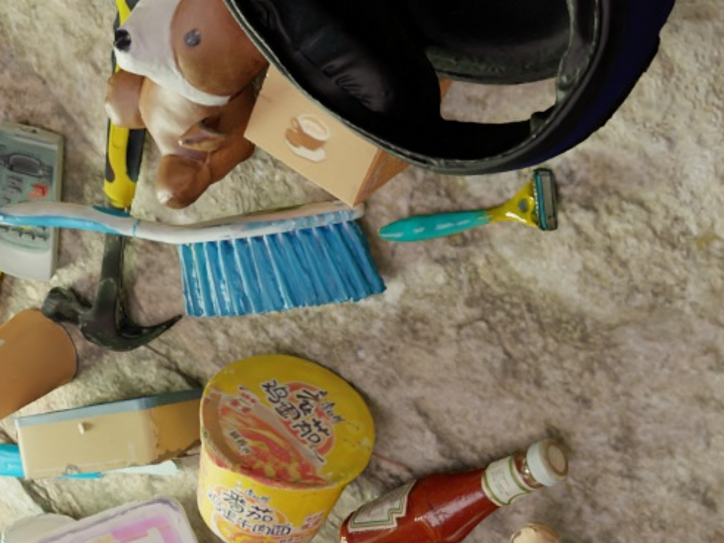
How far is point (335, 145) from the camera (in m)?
0.865
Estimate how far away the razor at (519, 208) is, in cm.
93.8
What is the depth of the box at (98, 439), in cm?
116.6
